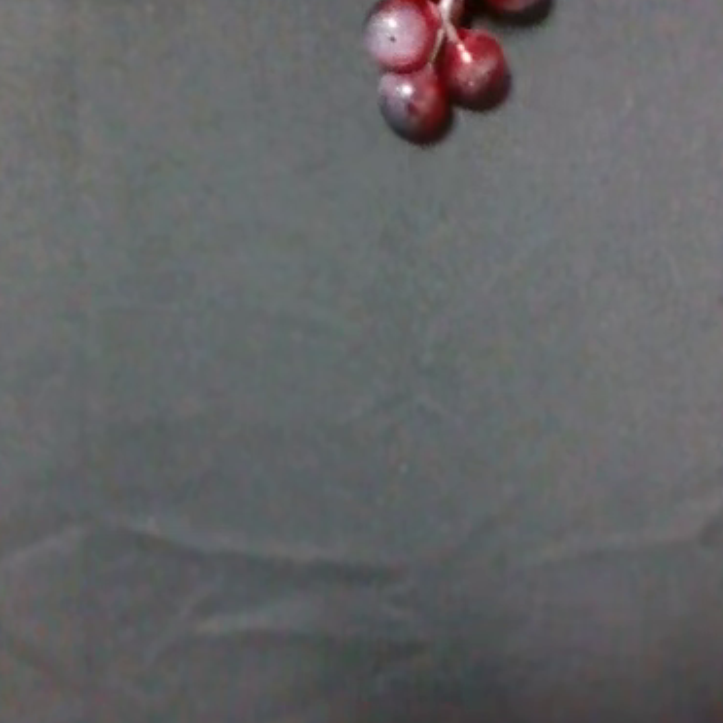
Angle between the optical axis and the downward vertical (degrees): 6
